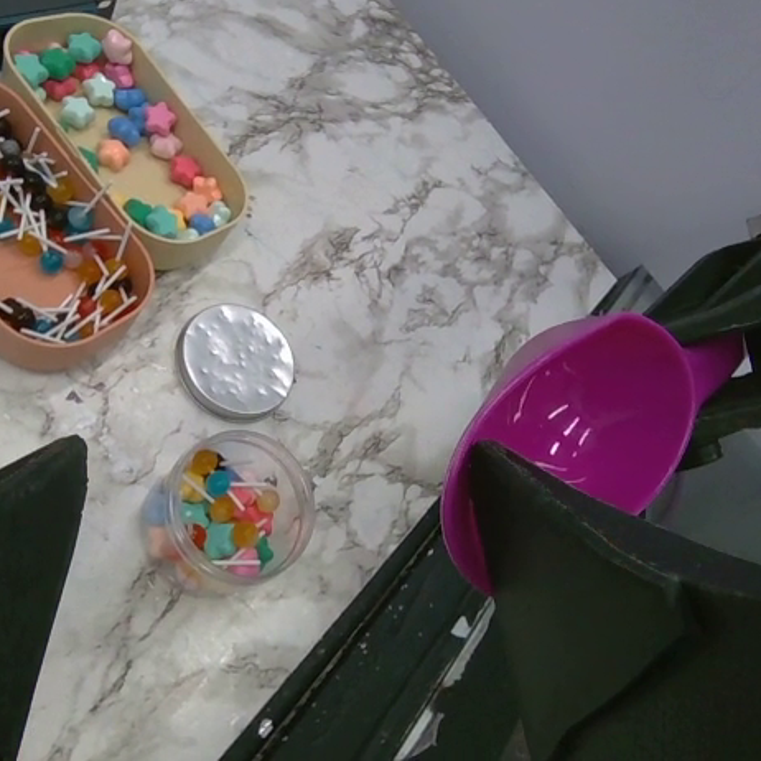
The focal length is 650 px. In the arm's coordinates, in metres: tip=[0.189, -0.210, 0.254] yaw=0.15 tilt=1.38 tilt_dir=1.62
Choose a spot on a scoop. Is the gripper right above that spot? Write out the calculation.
Scoop: at (598, 399)
Spot straight below the gripper: (80, 601)
Error right in the image: about 0.106 m
Error up in the image: about 0.034 m
Image right, in the arm's axes = (cos(yaw), sin(yaw)) = (cos(0.15), sin(0.15)) = (0.989, 0.149)
Image up, in the arm's axes = (-sin(yaw), cos(yaw)) = (-0.149, 0.989)
Move = error right * image right + error up * image up = 0.106 * (0.989, 0.149) + 0.034 * (-0.149, 0.989) = (0.100, 0.049) m
New position = tip + move = (0.189, -0.210) + (0.100, 0.049) = (0.289, -0.161) m
Length of the move = sqrt(0.100^2 + 0.049^2) = 0.111 m
Lined up (within 0.02 m)? 0.111 >= 0.02, so no
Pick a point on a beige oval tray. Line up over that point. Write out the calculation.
Beige oval tray: at (144, 180)
Spot straight below the gripper: (80, 601)
Error right in the image: about -0.002 m
Error up in the image: about 0.288 m
Image right, in the arm's axes = (cos(yaw), sin(yaw)) = (cos(0.15), sin(0.15)) = (0.989, 0.149)
Image up, in the arm's axes = (-sin(yaw), cos(yaw)) = (-0.149, 0.989)
Move = error right * image right + error up * image up = -0.002 * (0.989, 0.149) + 0.288 * (-0.149, 0.989) = (-0.045, 0.285) m
New position = tip + move = (0.189, -0.210) + (-0.045, 0.285) = (0.144, 0.075) m
Length of the move = sqrt((-0.045)^2 + 0.285^2) = 0.289 m
Already lined up (within 0.02 m)? 0.289 >= 0.02, so no
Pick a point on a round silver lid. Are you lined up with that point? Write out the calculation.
Round silver lid: at (231, 353)
Spot straight below the gripper: (80, 601)
Error right in the image: about 0.072 m
Error up in the image: about 0.164 m
Image right, in the arm's axes = (cos(yaw), sin(yaw)) = (cos(0.15), sin(0.15)) = (0.989, 0.149)
Image up, in the arm's axes = (-sin(yaw), cos(yaw)) = (-0.149, 0.989)
Move = error right * image right + error up * image up = 0.072 * (0.989, 0.149) + 0.164 * (-0.149, 0.989) = (0.047, 0.173) m
New position = tip + move = (0.189, -0.210) + (0.047, 0.173) = (0.236, -0.037) m
Length of the move = sqrt(0.047^2 + 0.173^2) = 0.179 m
Lined up (within 0.02 m)? 0.179 >= 0.02, so no
